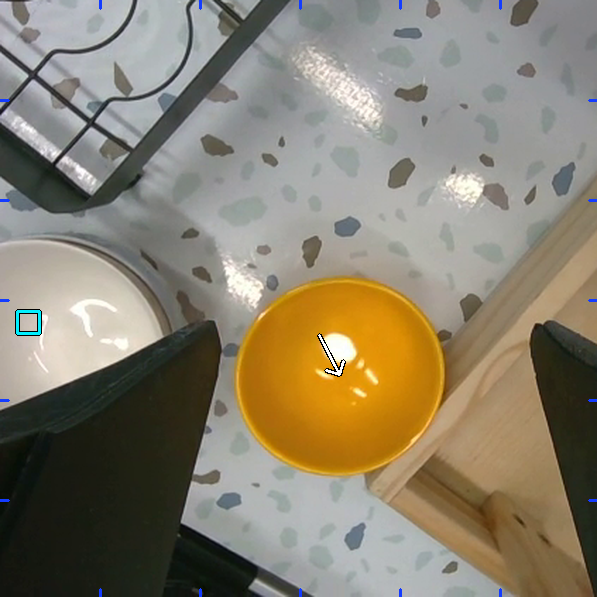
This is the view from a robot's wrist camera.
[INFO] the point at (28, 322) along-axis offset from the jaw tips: 0.08 m
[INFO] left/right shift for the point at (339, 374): 0.02 m to the left
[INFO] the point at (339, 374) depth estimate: 0.33 m
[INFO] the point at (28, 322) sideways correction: 0.18 m to the left
